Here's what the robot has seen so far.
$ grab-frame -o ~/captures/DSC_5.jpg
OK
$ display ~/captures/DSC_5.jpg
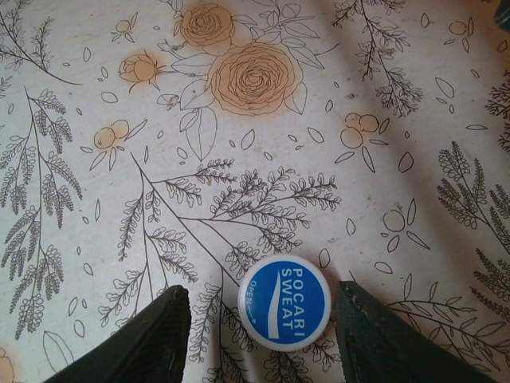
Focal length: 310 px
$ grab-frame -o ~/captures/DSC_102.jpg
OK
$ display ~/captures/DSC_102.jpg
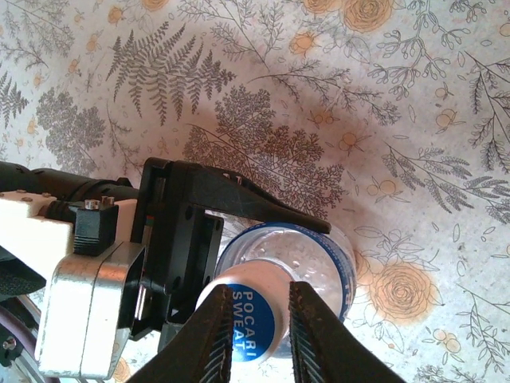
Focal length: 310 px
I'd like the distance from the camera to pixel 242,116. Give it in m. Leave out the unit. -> 0.279
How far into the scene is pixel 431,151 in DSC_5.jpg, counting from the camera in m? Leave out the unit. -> 0.119
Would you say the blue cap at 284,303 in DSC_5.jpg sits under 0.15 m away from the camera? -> yes
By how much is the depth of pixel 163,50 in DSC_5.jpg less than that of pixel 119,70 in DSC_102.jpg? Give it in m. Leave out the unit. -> 0.185
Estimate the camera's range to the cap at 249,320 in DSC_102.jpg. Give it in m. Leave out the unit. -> 0.098
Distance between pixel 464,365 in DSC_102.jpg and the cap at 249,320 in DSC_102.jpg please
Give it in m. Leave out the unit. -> 0.201
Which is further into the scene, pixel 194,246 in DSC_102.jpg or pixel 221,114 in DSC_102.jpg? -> pixel 221,114 in DSC_102.jpg
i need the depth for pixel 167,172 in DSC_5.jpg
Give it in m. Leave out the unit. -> 0.128
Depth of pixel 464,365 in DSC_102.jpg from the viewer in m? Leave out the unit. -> 0.212
